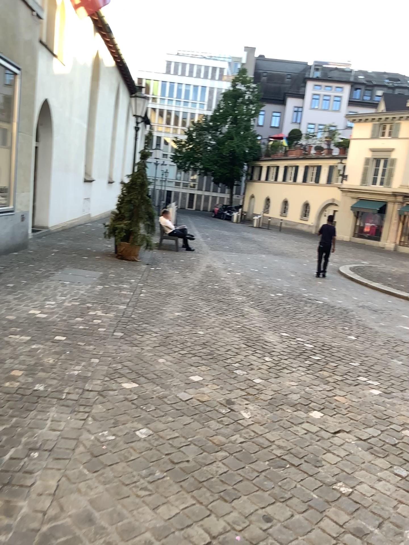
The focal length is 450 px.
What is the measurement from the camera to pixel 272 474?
8.13ft

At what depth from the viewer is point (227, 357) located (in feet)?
14.5

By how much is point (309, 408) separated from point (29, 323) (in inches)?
118

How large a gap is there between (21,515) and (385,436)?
2.31 m

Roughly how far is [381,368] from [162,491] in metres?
3.15

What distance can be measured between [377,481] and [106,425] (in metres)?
1.61

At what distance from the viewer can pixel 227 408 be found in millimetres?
3271

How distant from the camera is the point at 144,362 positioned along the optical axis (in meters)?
4.07

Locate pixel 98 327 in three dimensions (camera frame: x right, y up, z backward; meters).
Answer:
(-1.15, -0.67, -4.93)

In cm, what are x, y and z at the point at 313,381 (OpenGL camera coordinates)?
(97, -102, -403)

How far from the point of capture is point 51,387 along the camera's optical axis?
10.8 feet

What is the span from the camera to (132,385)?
351 centimetres

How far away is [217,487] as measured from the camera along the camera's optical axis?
2297mm

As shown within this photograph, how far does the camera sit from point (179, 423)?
2.95m

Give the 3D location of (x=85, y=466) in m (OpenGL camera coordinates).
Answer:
(-0.61, -1.04, -2.35)

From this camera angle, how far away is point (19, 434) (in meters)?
2.60
